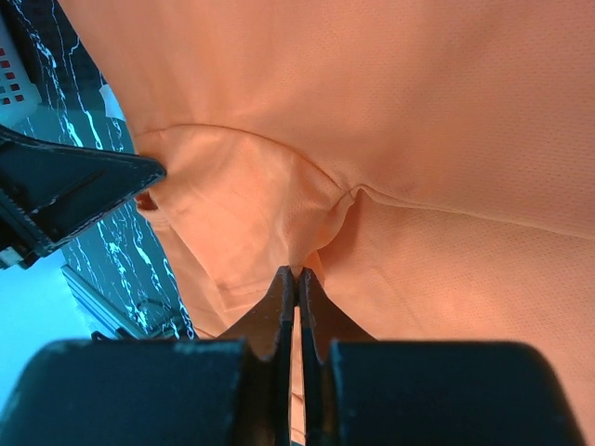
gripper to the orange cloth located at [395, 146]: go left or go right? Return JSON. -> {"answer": "right"}
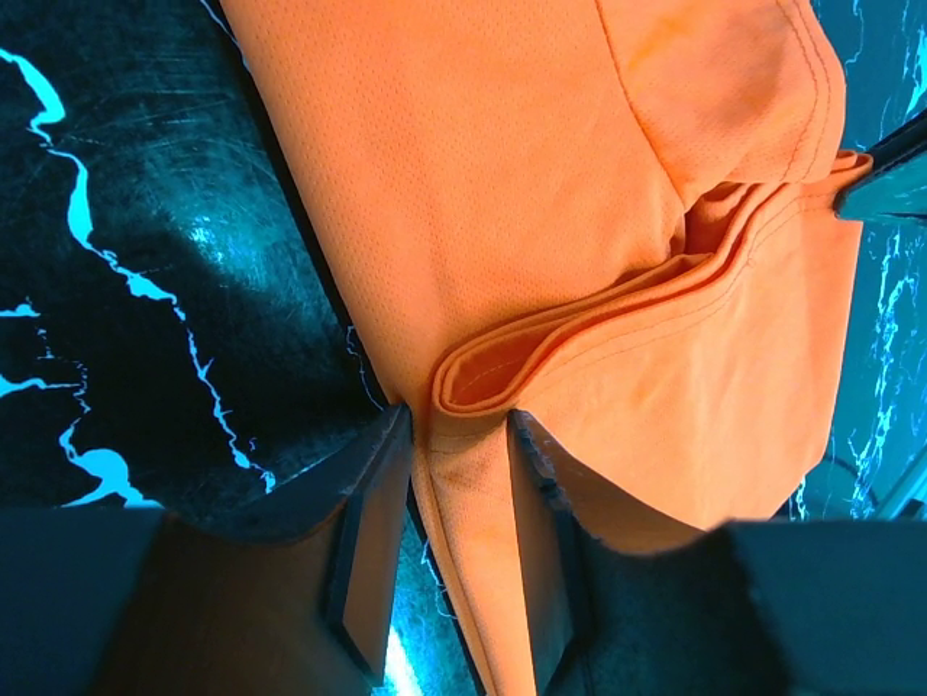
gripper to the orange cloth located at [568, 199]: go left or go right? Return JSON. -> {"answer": "right"}
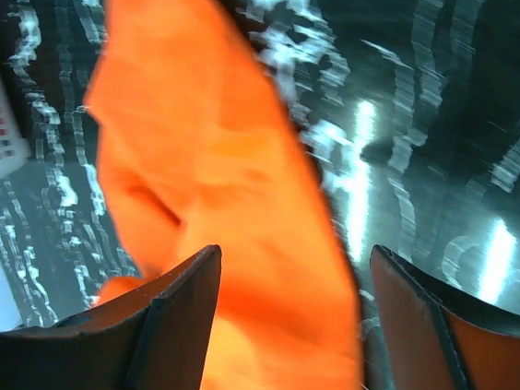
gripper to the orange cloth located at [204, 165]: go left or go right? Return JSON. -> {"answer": "left"}
